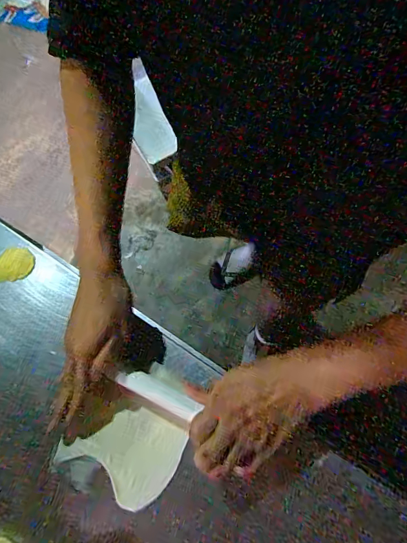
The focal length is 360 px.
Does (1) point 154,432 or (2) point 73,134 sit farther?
(1) point 154,432

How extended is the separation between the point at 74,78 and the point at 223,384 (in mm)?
359

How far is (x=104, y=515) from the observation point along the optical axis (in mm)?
402

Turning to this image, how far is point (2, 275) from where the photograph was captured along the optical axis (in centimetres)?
47.3

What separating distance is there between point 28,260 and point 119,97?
0.253 m

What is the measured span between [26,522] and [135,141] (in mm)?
428

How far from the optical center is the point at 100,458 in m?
0.422

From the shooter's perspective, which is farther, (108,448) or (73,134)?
(108,448)

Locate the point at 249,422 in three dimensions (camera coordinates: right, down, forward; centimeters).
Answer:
(4.1, 14.0, 36.9)

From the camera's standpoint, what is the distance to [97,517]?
401 millimetres

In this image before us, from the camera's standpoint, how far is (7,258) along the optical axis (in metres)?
0.482

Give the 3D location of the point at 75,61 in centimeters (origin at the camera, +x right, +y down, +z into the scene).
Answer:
(-13.5, -22.1, 34.6)

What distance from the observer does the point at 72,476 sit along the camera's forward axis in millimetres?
415

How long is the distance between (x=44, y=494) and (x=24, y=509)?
2.2 centimetres

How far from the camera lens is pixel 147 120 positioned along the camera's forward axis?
401 millimetres

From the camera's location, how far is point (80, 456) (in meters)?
0.423

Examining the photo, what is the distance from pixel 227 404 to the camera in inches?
14.92

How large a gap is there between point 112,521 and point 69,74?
470 millimetres

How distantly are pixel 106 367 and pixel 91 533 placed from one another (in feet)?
0.527

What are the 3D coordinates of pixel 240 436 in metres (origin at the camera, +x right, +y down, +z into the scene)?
(0.033, 0.153, 0.369)
